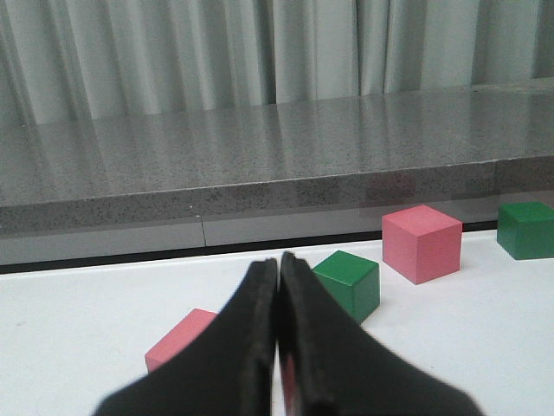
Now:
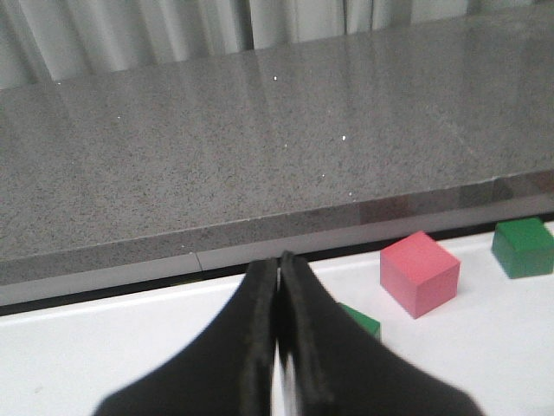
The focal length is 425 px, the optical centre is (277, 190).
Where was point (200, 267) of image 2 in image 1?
[204, 242]
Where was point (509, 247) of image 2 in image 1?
[512, 223]
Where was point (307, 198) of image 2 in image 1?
[314, 172]
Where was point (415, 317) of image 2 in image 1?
[415, 283]
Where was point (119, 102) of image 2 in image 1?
[149, 127]
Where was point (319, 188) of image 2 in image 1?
[327, 166]
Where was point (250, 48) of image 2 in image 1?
[273, 103]
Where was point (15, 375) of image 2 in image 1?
[2, 314]
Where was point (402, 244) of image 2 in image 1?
[403, 212]
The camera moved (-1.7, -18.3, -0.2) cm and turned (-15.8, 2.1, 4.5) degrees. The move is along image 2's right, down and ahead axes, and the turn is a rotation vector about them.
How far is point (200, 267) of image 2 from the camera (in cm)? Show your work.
In image 1: (204, 242)
Lens distortion: small
Without the rotation = (204, 242) rotated by (15.8, -2.1, -4.5) degrees = (187, 130)
Shift in y = 130 - 267 = -137 px
Pixels from centre = 130 - 190 = -60 px
Depth = (focal length × move down - pixels from centre × move ahead) / shift = (425 × (-18.3) - (-60) × (-0.2)) / (-137) = (-7777.5 - 12) / (-137) = -7789.5 / (-137) = 56.9 cm
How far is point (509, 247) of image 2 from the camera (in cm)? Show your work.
In image 1: (512, 223)
Lens distortion: small
Without the rotation = (512, 223) rotated by (15.8, -2.1, -4.5) degrees = (494, 87)
Shift in y = 87 - 247 = -160 px
Pixels from centre = 87 - 190 = -103 px
Depth = (focal length × move down - pixels from centre × move ahead) / shift = (425 × (-18.3) - (-103) × (-0.2)) / (-160) = (-7777.5 - 20.6) / (-160) = -7798.1 / (-160) = 48.7 cm
